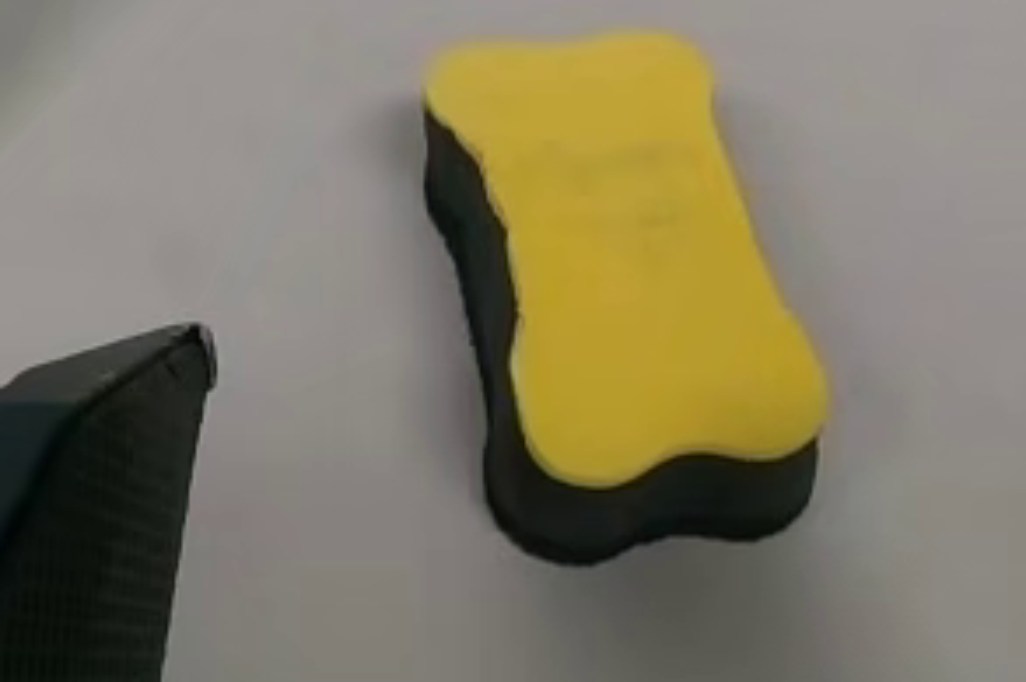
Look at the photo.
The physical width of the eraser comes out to 3.5 centimeters.
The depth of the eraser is 15.4 centimeters.
